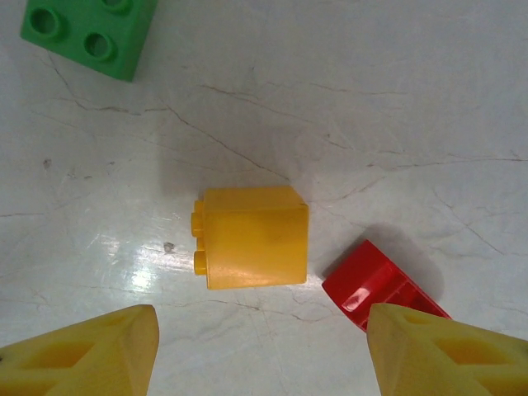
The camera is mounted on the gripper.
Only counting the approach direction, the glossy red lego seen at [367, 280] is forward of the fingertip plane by 5 centimetres.
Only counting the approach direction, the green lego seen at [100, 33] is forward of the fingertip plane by 5 centimetres.
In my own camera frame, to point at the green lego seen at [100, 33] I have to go up.
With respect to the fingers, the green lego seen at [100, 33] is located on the left.
